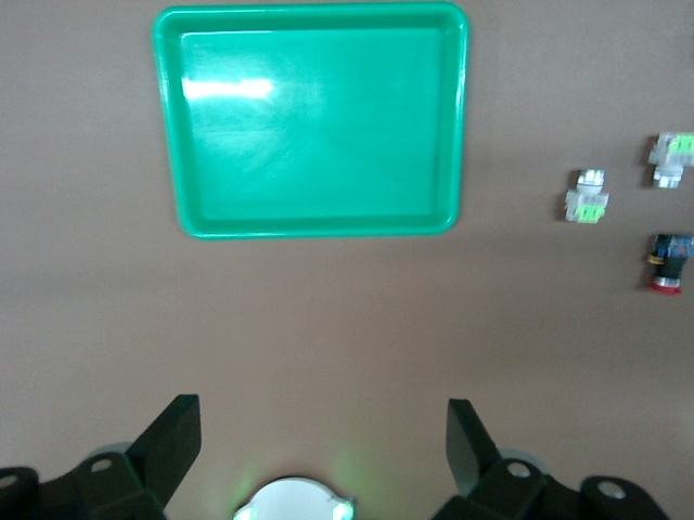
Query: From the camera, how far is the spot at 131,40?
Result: 461 mm.
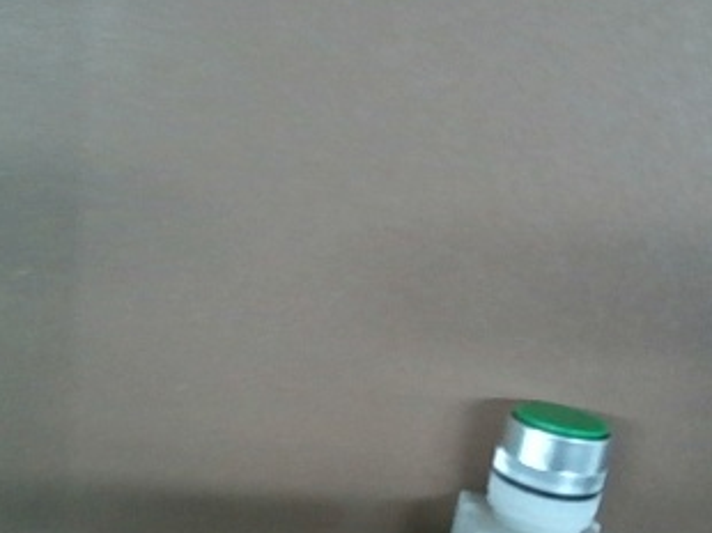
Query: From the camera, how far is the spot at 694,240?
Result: 219 mm.
